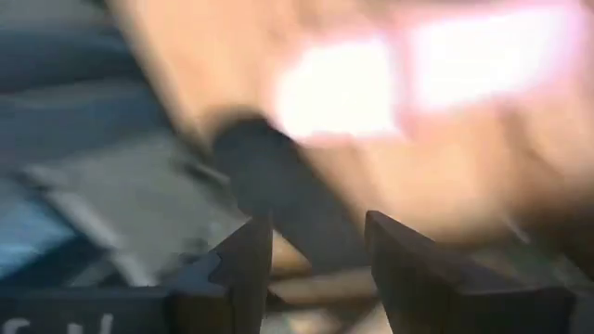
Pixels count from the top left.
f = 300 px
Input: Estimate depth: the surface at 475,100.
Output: Looks like 26.5 cm.
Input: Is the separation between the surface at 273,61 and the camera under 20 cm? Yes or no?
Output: No.
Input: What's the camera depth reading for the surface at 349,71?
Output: 28.2 cm.
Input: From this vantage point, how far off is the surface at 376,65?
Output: Around 27.4 cm.
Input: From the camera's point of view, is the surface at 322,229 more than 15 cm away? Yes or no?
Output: Yes.
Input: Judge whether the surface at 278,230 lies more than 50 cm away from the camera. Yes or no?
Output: No.
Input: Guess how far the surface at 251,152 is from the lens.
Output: 32.9 cm or so.
